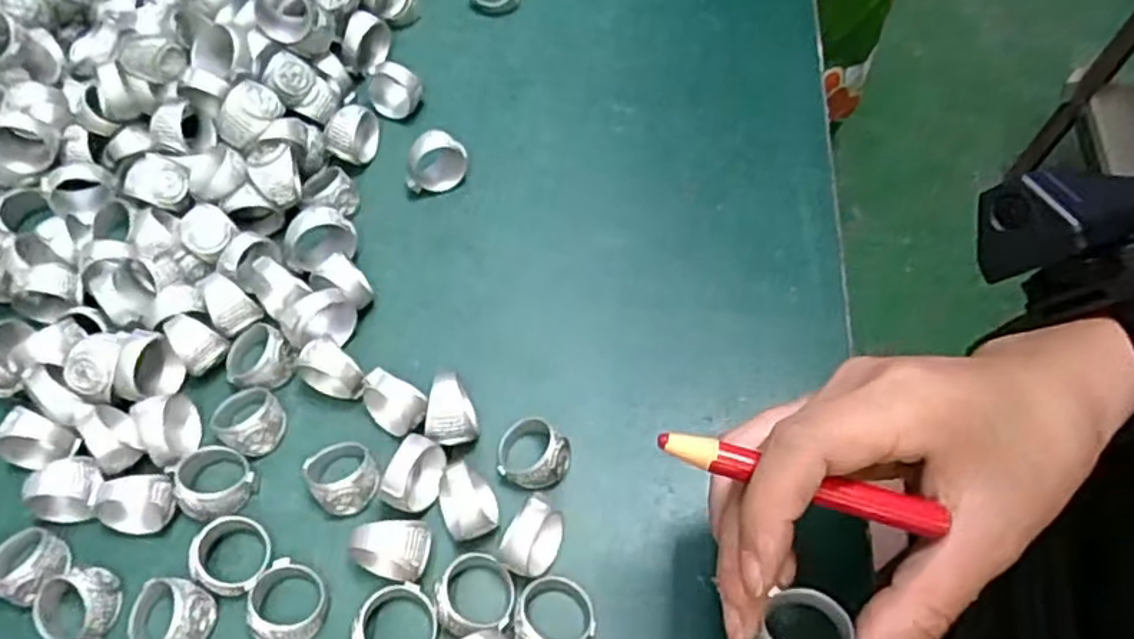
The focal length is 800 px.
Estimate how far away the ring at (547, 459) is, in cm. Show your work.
Opposite edges: (497, 454), (571, 454)
Real size across the view: about 2.7 cm
Size in pixels = 571 - 497 = 74 px
Depth = focal length * real size / size in pixels = 800 * 2.7 / 74 = 29.2 cm
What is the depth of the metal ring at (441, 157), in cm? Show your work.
Opposite edges: (437, 129), (437, 193)
Real size across the view: about 2.8 cm
Size in pixels = 193 - 129 = 64 px
Depth = focal length * real size / size in pixels = 800 * 2.8 / 64 = 35.0 cm
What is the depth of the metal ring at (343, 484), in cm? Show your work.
Opposite edges: (302, 477), (380, 477)
Real size across the view: about 2.8 cm
Size in pixels = 380 - 302 = 78 px
Depth = focal length * real size / size in pixels = 800 * 2.8 / 78 = 28.7 cm
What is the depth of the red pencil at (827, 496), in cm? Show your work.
Opposite edges: (656, 441), (949, 524)
Real size across the view: about 7.8 cm
Size in pixels = sqrt((949 - 656)^2 + (524 - 441)^2) = 305 px
Depth = focal length * real size / size in pixels = 800 * 7.8 / 305 = 20.5 cm
